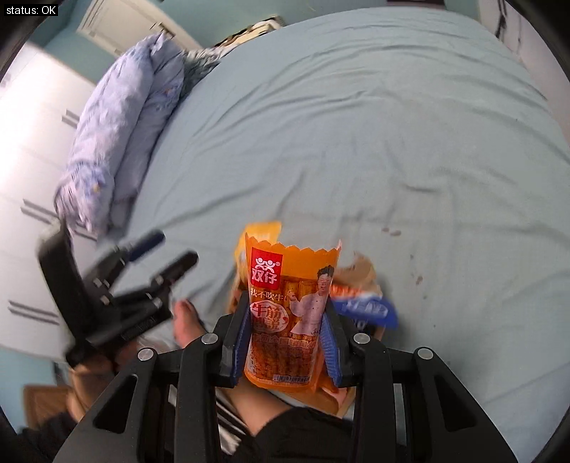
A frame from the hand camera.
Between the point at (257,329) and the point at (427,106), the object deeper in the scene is the point at (427,106).
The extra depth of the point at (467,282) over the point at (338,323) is 7.3 cm.
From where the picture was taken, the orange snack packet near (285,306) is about 9.9 cm away.
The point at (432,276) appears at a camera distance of 19.0 cm.
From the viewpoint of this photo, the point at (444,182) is 21.0 cm away.
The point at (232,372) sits 6.8 cm from the camera.
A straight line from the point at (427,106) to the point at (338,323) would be 35.5 cm long.
